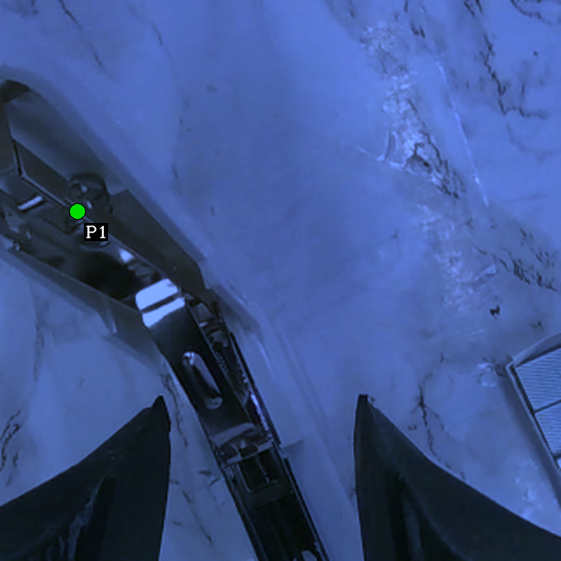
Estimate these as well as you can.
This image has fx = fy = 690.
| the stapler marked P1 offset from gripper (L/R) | left: 0.03 meters |
